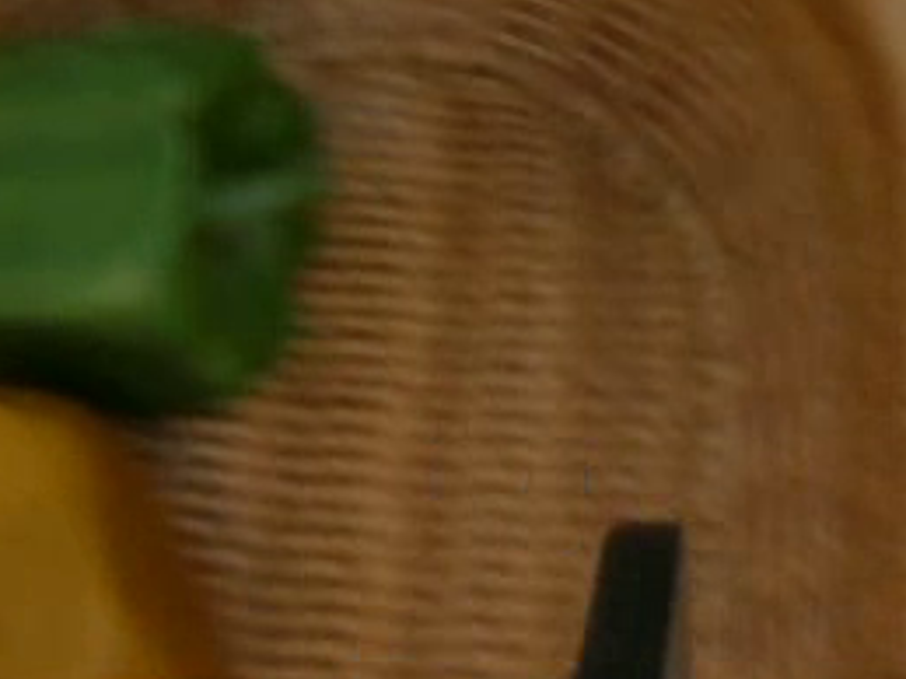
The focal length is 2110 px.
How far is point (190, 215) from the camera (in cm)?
37.6
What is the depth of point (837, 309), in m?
0.381
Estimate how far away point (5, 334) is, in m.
0.372
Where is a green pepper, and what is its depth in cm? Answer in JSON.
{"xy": [71, 215], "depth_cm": 37.1}
